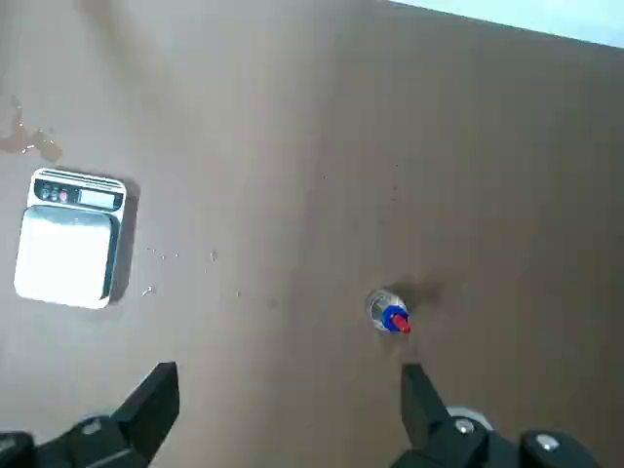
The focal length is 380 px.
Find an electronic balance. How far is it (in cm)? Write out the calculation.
Pixel: (72, 223)
Endpoints: (58, 303), (80, 174)
Apparent size = √((80 − 58)² + (303 − 174)²) = 131 px
Real size ≈ 20.5 cm
Depth = focal length × real size / apparent size = 380 × 20.5 / 131 = 59.5 cm
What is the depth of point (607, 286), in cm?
63.8
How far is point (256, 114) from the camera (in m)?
0.613
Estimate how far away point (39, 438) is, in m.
0.610
